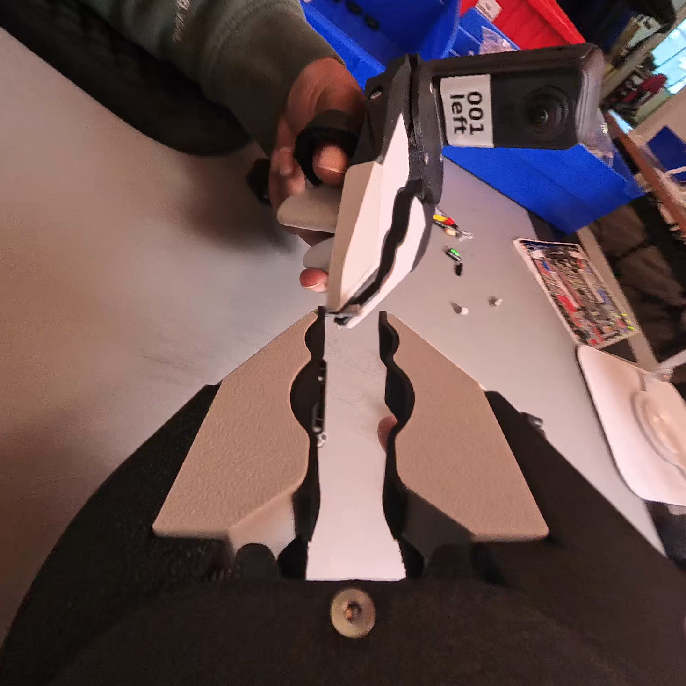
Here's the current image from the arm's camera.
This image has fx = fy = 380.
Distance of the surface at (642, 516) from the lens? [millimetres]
330

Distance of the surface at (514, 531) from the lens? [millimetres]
62

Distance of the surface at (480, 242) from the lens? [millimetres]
427

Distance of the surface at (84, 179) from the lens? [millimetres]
220

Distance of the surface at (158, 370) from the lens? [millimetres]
189

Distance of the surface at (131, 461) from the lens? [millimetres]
76

